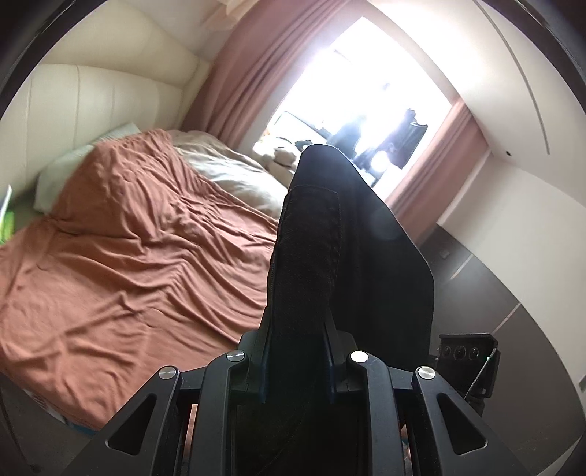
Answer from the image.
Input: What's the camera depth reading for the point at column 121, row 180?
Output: 45.0 cm
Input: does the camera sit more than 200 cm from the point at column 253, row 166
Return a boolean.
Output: false
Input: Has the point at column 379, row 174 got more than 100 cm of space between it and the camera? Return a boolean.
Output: true
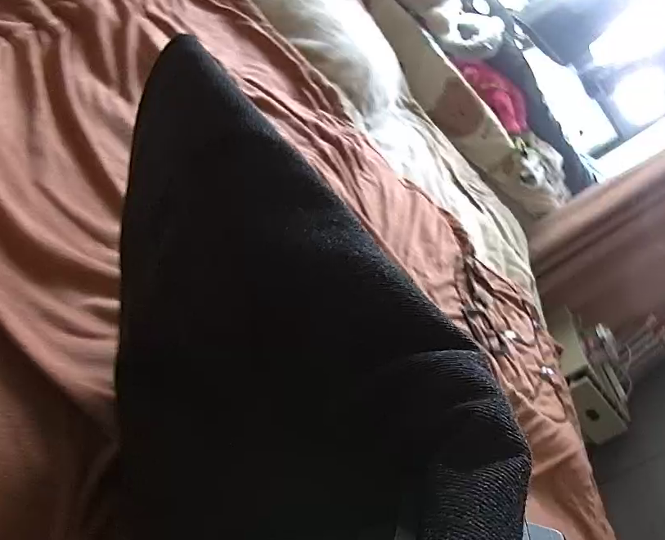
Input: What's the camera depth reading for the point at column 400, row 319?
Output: 11.0 cm
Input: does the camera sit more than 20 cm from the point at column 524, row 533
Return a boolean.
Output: false
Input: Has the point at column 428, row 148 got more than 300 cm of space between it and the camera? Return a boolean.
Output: false
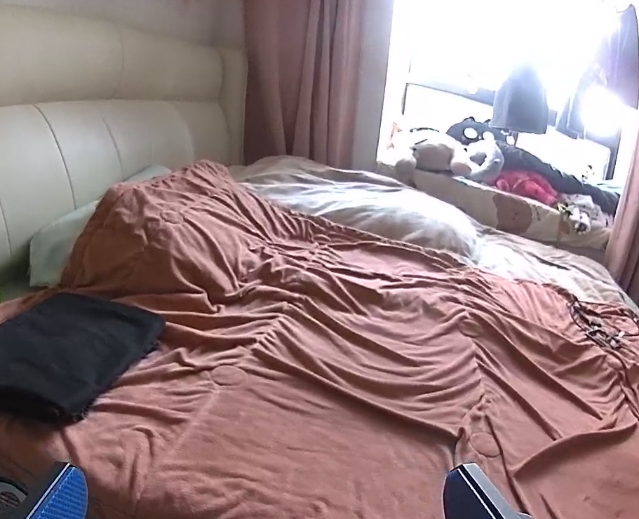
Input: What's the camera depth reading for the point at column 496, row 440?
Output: 55.1 cm
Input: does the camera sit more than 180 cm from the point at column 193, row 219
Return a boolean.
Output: false
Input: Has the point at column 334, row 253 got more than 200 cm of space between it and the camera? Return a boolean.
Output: false
